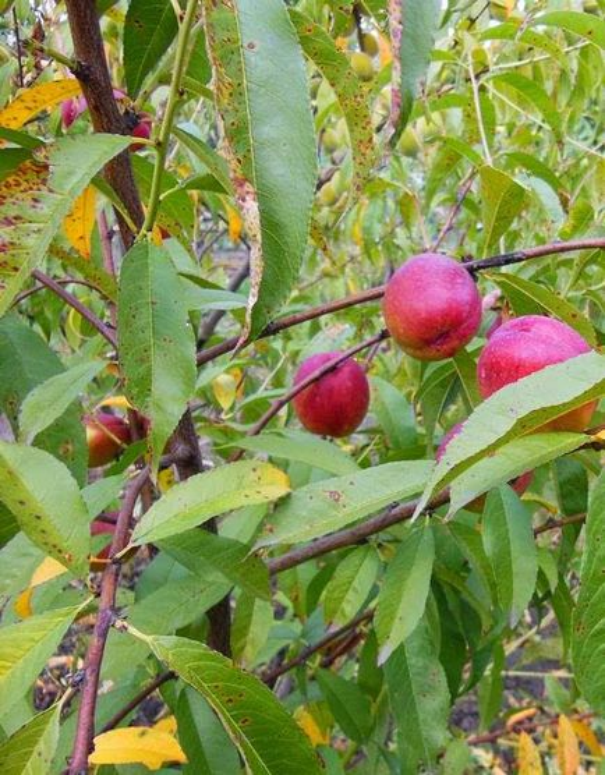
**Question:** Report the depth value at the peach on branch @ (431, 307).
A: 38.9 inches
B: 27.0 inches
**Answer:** B

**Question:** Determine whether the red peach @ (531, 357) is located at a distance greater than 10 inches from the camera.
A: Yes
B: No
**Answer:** A

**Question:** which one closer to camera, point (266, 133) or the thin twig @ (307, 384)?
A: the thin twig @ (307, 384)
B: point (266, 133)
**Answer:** B

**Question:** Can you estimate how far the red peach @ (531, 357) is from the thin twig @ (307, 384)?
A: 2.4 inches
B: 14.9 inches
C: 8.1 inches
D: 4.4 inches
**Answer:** C

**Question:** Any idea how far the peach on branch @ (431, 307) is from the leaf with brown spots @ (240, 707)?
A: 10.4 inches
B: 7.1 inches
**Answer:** A

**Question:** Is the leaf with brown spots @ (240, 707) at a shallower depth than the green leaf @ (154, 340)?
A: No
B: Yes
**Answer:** B

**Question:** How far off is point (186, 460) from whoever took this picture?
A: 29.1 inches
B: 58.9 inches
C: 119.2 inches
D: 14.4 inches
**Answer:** A

